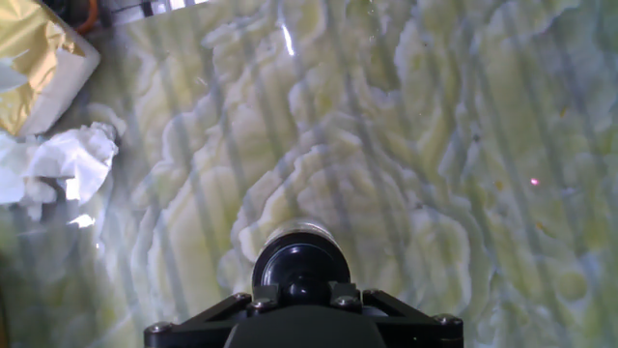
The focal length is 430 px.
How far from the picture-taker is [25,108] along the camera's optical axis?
1.162 ft

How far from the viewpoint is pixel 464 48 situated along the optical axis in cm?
40.5

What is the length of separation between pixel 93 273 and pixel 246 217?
144 mm

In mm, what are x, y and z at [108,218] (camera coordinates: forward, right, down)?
(393, -182, 44)

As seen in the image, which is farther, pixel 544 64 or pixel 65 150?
pixel 544 64

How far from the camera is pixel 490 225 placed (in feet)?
1.298

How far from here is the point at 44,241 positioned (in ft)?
1.283

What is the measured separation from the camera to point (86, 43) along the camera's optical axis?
36.4 cm

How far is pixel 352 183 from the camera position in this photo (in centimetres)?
39.7

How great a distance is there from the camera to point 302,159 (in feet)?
1.305

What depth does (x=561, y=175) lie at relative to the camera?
15.70 inches

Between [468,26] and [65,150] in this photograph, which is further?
[468,26]

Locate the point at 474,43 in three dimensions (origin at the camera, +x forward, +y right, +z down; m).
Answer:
(0.405, 0.150, -0.116)

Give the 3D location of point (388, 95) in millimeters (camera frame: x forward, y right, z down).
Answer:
(402, 71, -69)

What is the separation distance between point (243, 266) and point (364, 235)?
0.112 metres

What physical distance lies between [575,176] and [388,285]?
0.648 feet

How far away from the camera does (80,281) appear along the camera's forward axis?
0.389 metres

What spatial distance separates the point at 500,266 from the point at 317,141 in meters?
0.199

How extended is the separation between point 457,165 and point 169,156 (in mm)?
262

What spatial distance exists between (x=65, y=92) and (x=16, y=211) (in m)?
0.121
